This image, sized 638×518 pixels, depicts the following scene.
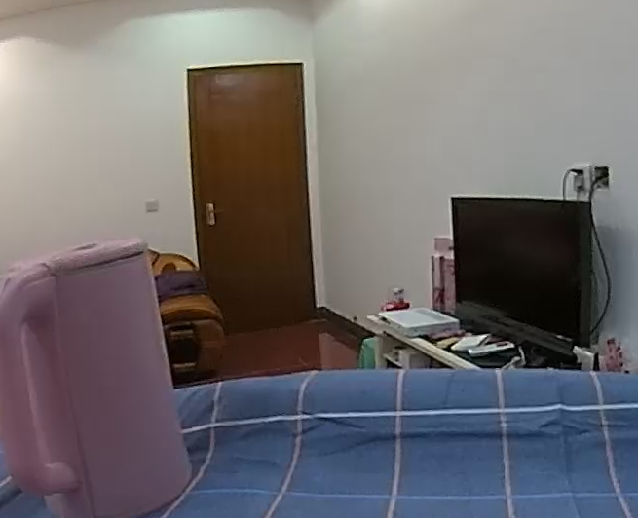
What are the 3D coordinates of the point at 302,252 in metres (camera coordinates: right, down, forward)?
(-0.131, -0.052, 4.708)

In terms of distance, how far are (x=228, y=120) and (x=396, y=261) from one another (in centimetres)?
196.7

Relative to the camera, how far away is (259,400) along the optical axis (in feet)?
1.804

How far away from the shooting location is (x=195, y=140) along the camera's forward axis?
14.466ft

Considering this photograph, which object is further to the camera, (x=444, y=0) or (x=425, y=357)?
(x=444, y=0)

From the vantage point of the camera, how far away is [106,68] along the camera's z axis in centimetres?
417.2

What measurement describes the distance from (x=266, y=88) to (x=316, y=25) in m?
0.623

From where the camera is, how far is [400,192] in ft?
10.490

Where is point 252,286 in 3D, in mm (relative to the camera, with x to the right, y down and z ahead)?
(-508, 203, 4584)

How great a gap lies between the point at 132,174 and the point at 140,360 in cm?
407.8

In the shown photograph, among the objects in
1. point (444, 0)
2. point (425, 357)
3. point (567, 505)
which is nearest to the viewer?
point (567, 505)

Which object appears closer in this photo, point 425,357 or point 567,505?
point 567,505

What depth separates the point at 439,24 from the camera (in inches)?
103.87

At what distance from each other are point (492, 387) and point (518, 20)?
195.4 cm

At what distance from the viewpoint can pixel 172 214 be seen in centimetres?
437.7

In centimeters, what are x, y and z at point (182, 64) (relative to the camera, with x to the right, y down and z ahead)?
(-105.6, -153.1, 434.7)

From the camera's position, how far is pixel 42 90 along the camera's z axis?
4.025m

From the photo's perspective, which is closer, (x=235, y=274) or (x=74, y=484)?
(x=74, y=484)

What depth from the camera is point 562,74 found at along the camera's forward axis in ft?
6.032

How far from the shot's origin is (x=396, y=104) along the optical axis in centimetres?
316.8

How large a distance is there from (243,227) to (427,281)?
1.976 meters

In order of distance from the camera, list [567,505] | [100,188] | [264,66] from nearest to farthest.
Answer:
[567,505]
[100,188]
[264,66]

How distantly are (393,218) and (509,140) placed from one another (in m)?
1.196
